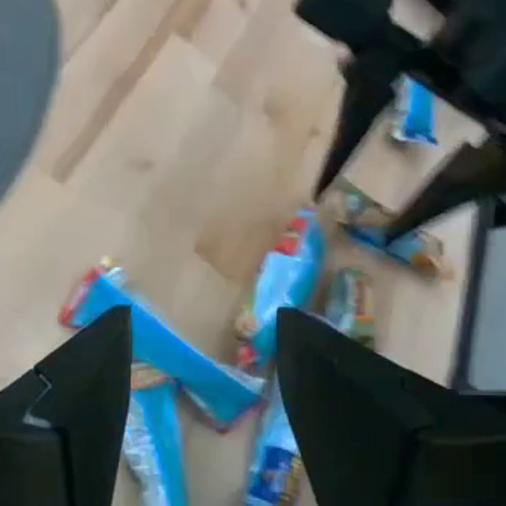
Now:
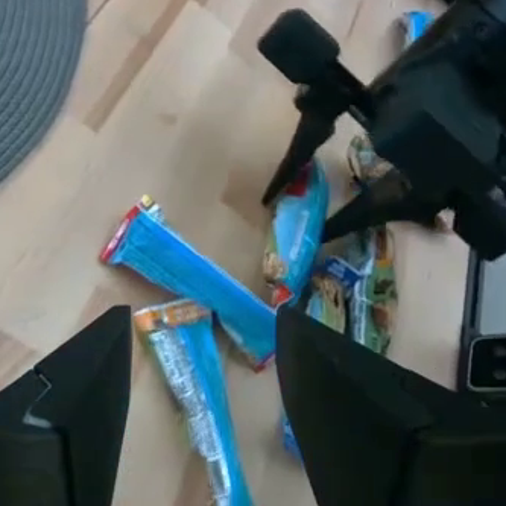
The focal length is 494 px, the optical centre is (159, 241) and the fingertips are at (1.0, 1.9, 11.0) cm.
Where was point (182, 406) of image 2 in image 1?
[137, 479]
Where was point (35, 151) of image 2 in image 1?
out of view
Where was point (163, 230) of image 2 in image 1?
[125, 293]
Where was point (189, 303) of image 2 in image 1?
[150, 366]
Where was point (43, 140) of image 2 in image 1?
[5, 194]
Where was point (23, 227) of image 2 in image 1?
out of view
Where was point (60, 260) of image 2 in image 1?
[20, 318]
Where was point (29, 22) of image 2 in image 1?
out of view
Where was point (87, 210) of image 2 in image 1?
[49, 269]
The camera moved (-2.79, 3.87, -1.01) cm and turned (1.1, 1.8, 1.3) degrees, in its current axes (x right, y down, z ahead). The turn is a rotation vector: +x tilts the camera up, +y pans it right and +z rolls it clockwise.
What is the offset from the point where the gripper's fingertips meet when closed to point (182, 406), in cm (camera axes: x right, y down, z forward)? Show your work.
Match in image 1: (137, 479)
Lens distortion: small
Corrected for the turn = (137, 479) rotated by (-1.1, -1.8, -1.3) degrees = (127, 492)
Shift in y = 492 - 406 = 86 px
Pixels from centre = 492 - 241 = 251 px
Depth = (focal length * move down - pixels from centre * move ahead) / shift = (494 * 3.87 - 251 * (-1.01)) / 86 = (1911.78 - (-253.51)) / 86 = 2165.29 / 86 = 25.2 cm
Right of the camera = (x - centre x) * depth / focal length = (182 - 159) * 25.2 / 494 = 1.2 cm
Down from the camera = (y - centre y) * depth / focal length = (406 - 241) * 25.2 / 494 = 8.4 cm
Offset = (right, down, depth) - fingertips = (1.2, 8.4, 25.2) - (1.0, 1.9, 11.0) = (0.2, 6.5, 14.2) cm
Between the fingers? no
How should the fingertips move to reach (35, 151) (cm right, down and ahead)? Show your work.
Match in image 1: out of view, so can't triangulate
Depth: about 27.4 cm
Right of the camera = (x - centre x) * depth / focal length = (35 - 159) * 27.4 / 494 = -6.9 cm
Down from the camera = (y - centre y) * depth / focal length = (151 - 241) * 27.4 / 494 = -5.0 cm
Offset = (right, down, depth) - fingertips = (-6.9, -5.0, 27.4) - (1.0, 1.9, 11.0) = (-7.9, -6.9, 16.4) cm
Between the fingers? no
